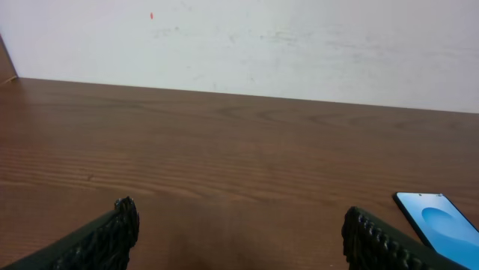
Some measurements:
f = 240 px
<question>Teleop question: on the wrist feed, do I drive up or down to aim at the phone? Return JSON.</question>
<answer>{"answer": "down"}</answer>
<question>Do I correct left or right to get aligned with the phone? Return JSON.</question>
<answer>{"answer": "right"}</answer>
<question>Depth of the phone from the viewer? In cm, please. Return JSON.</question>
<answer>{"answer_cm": 29.2}</answer>
